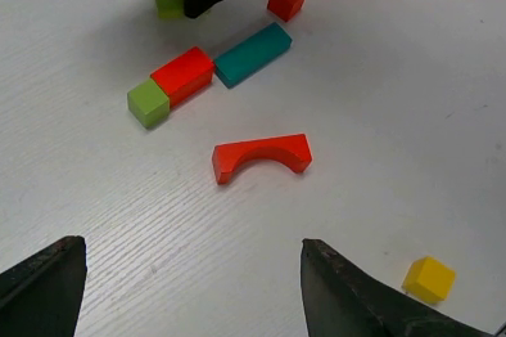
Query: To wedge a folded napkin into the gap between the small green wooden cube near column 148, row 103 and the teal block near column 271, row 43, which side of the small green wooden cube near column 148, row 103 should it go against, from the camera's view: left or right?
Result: right
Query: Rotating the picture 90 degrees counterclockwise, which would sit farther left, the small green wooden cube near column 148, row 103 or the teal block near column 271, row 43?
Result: the teal block
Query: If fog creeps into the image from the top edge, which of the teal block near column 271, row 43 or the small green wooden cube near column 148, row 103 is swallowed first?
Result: the teal block
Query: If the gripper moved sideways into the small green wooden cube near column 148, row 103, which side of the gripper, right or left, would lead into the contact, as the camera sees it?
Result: left
